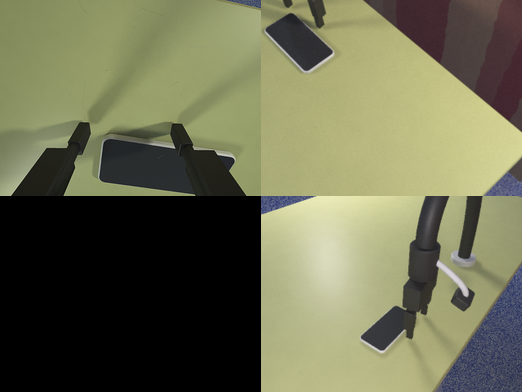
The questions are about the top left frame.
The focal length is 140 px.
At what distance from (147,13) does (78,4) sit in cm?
5.5

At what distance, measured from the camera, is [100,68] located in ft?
0.422

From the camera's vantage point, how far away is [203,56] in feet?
0.403

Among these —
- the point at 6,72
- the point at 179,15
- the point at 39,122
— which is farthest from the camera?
the point at 39,122

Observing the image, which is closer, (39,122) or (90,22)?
(90,22)

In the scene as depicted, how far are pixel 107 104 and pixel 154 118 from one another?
0.178 ft

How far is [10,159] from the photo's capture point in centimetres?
17.9

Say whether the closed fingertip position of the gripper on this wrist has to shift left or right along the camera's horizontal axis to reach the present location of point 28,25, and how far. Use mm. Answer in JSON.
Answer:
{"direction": "left", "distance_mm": 86}

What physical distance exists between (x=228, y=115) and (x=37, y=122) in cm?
21.0

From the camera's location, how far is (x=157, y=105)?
14.3cm

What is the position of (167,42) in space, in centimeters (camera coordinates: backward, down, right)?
(-11.9, -4.8, 3.2)

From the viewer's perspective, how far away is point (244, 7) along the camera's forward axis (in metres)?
0.107

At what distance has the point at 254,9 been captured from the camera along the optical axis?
0.353 feet

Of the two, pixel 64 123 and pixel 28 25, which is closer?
pixel 28 25

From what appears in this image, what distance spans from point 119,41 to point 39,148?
0.161m

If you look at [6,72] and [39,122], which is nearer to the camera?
[6,72]

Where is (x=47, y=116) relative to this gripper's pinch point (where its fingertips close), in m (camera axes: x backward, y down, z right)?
(-0.003, -0.013, -0.092)

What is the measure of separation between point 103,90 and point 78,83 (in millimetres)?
25

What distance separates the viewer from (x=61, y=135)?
0.161m

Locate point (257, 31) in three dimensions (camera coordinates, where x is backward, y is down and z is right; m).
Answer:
(-0.114, -0.055, 0.106)

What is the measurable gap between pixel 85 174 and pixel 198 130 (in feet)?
0.521

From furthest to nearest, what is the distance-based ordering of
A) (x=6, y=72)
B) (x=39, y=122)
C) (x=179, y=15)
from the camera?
(x=39, y=122) → (x=6, y=72) → (x=179, y=15)

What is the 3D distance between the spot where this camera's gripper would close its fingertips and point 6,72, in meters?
0.134

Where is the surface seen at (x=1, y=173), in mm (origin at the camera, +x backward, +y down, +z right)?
(-191, 106, -180)

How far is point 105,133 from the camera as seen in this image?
0.159 meters

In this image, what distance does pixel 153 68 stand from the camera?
12.8 cm
